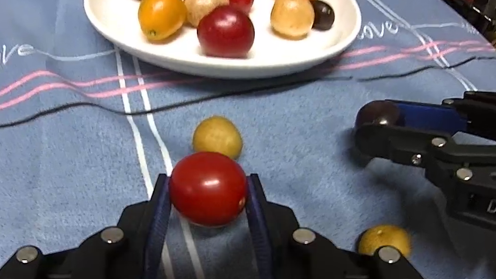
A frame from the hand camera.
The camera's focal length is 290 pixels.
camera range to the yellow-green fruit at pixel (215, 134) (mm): 150
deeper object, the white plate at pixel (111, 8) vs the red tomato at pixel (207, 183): white plate
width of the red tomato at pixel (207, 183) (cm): 3
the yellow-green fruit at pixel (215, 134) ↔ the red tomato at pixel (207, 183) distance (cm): 4
